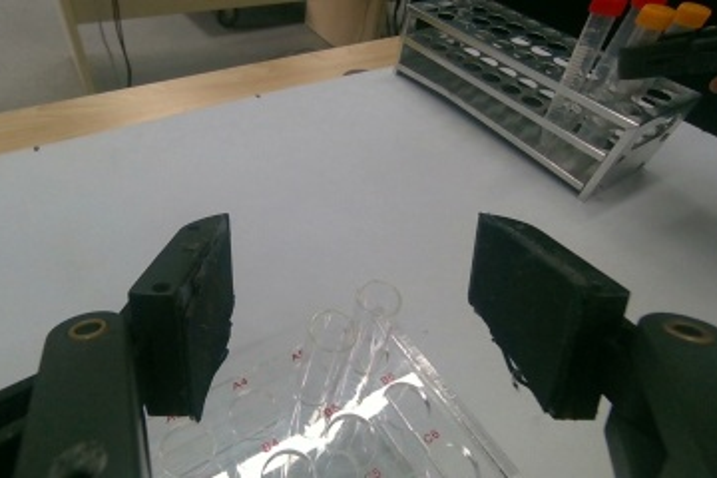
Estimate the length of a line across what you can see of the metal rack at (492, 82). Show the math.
True size ≈ 25.3 cm
Edge pixels: (402, 39), (655, 152)
Size in pixels = √((655 − 402)² + (152 − 39)²) = 277 px
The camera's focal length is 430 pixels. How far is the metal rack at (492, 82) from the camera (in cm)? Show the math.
Distance = focal length × true size / size in pixels = 430 × 25.3 / 277 = 39.3 cm
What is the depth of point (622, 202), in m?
0.36
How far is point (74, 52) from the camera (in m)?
1.43
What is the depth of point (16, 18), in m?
2.09
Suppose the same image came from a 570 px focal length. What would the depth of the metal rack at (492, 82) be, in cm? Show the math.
Distance = focal length × true size / size in pixels = 570 × 25.3 / 277 = 52.1 cm
